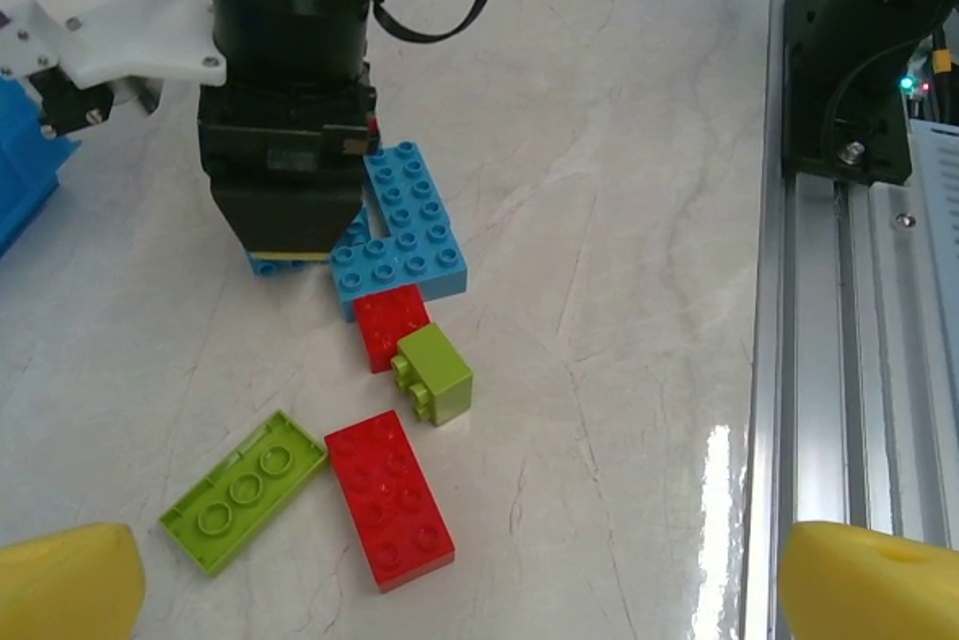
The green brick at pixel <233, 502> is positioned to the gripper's left.
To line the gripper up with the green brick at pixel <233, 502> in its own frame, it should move 90 mm to the left and 109 mm down.
